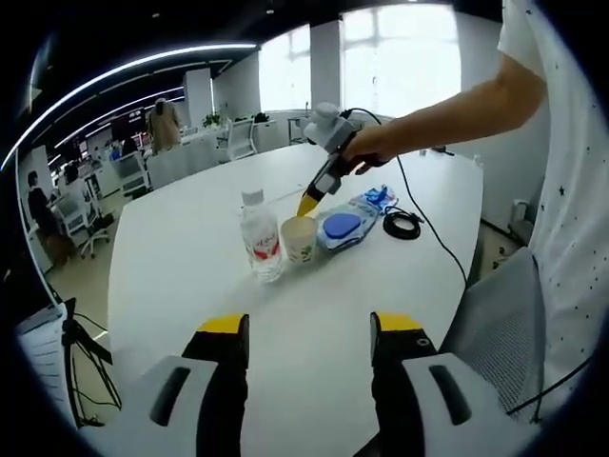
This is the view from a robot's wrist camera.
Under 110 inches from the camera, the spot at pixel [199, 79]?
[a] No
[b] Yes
a
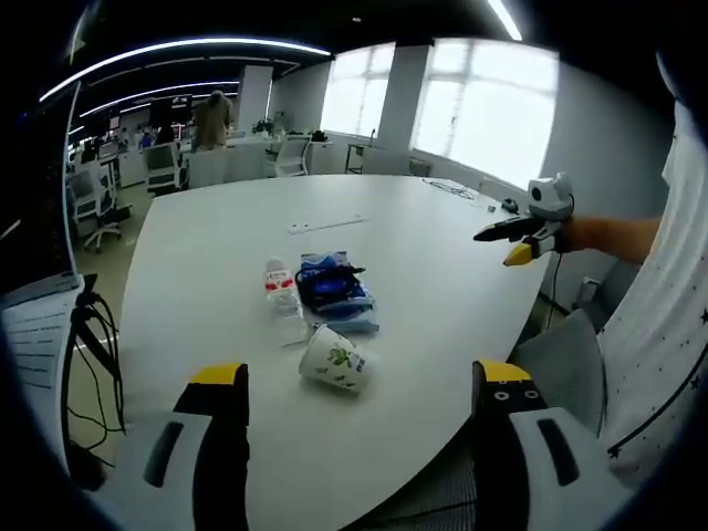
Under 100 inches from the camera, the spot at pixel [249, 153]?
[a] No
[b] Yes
b
